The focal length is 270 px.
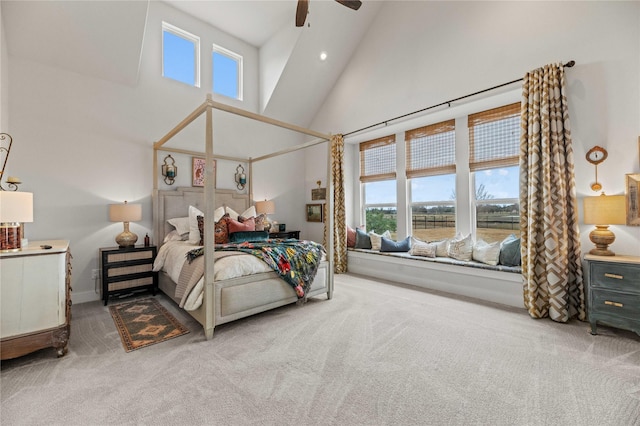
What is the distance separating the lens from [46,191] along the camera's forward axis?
10.9 feet

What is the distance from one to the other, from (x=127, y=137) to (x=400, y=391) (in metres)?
4.50

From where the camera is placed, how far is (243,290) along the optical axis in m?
2.70

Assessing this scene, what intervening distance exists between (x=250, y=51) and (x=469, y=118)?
4.17 meters

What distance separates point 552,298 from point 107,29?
19.2ft

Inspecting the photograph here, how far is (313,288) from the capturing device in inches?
134

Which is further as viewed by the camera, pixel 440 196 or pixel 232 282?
pixel 440 196

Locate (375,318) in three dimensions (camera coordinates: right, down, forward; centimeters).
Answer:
(59, 112, 289)

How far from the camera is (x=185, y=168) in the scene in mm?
4461

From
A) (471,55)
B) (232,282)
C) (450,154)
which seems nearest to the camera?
(232,282)

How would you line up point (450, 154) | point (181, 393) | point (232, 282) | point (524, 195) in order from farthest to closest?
point (450, 154)
point (524, 195)
point (232, 282)
point (181, 393)

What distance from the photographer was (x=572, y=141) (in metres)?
2.93

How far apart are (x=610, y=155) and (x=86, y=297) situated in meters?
6.26

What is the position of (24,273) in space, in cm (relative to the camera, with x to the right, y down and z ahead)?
(-215, 44, 199)

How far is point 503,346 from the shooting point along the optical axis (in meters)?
2.29

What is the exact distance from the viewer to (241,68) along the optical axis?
206 inches

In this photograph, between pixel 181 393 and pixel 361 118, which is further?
pixel 361 118

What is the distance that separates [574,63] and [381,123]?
2.41 metres

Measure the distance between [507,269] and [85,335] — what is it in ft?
14.8

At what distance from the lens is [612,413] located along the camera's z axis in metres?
1.53

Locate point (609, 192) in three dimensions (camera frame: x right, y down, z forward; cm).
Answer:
(289, -20, 273)

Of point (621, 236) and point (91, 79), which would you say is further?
point (91, 79)

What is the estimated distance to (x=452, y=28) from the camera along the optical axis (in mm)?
3855
